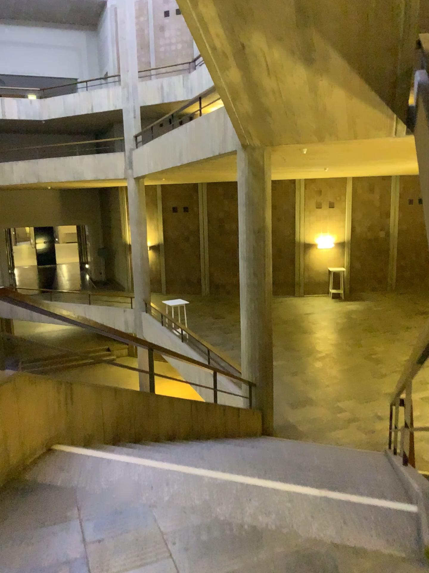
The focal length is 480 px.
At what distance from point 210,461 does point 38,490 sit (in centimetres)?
96

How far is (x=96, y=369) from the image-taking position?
331 cm

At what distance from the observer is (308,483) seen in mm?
2299

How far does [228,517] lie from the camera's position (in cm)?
205

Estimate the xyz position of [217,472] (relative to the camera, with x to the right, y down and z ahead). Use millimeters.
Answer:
(16, 973, 2412)

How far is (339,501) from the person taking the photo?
7.03 ft

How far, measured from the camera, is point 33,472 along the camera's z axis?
2.44m

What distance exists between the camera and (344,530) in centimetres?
194

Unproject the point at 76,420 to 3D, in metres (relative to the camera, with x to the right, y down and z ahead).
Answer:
(-0.86, 0.87, 2.96)

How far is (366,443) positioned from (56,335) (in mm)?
3135

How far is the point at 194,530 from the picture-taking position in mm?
1970

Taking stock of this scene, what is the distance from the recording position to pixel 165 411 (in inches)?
167

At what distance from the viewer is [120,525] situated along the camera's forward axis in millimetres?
2006

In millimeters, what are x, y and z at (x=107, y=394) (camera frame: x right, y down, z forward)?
(-746, 797, 3338)
